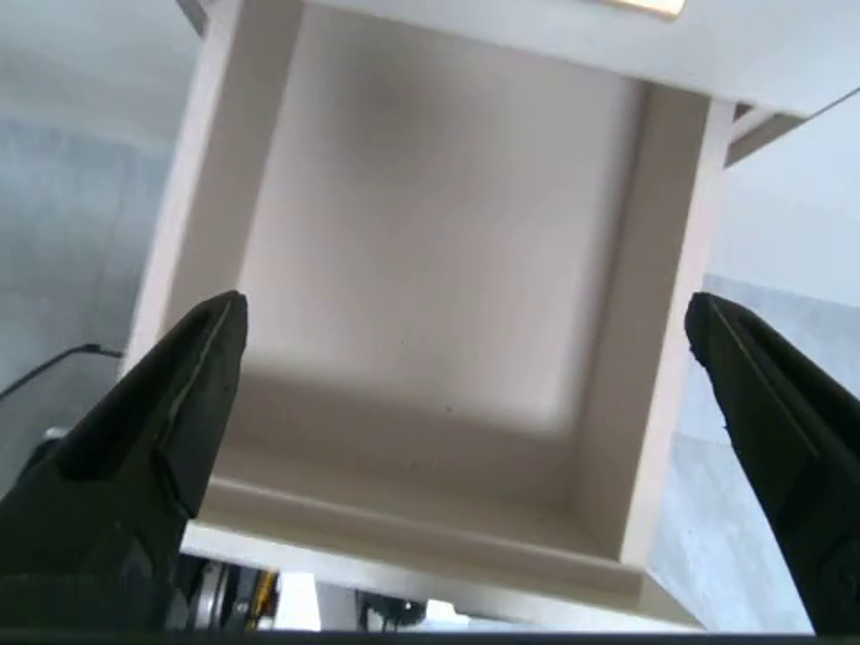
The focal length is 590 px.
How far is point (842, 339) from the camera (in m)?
0.834
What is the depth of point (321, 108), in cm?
46.8
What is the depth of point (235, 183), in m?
0.411
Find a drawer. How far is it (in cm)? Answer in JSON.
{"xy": [443, 190], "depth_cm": 47.6}
